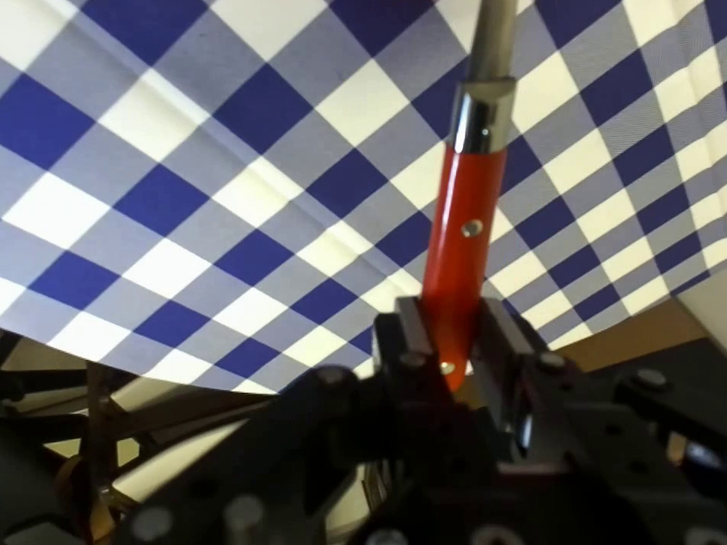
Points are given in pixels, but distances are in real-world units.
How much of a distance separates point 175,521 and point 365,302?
15.84 inches

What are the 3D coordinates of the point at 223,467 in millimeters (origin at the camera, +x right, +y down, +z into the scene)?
(-23, 32, 92)

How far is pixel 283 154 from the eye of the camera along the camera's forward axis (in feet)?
1.15

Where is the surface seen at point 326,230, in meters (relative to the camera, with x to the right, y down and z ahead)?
(-0.027, -0.031, 0.409)

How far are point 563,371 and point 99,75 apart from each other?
0.27 meters

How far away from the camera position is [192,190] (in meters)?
0.35

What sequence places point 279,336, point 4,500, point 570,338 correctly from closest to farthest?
point 279,336 < point 570,338 < point 4,500

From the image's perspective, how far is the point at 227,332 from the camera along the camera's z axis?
0.46 meters

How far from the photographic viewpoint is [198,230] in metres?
0.37

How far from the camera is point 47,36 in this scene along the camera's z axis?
0.862 feet

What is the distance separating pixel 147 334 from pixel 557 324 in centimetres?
40.9

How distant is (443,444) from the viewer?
0.09 metres

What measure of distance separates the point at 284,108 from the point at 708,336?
110.4 centimetres

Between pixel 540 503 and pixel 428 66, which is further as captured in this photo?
pixel 428 66

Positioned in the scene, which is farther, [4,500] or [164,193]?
[4,500]

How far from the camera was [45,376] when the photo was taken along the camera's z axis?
141.8cm

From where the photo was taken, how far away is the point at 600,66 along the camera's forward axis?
0.38 meters

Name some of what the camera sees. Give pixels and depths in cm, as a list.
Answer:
- spoon [472,186]: 13.5 cm
